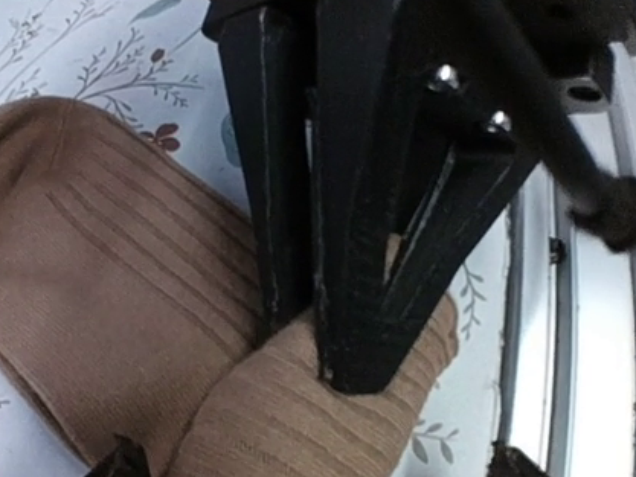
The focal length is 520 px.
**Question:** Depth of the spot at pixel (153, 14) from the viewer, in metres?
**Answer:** 0.21 m

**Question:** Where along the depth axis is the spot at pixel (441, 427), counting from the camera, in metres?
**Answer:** 0.13 m

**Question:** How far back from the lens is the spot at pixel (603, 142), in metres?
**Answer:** 0.18 m

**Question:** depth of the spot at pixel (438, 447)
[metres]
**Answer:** 0.12 m

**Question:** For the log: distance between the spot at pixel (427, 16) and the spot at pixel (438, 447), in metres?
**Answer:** 0.10 m

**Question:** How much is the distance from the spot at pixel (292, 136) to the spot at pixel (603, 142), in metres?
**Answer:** 0.13 m

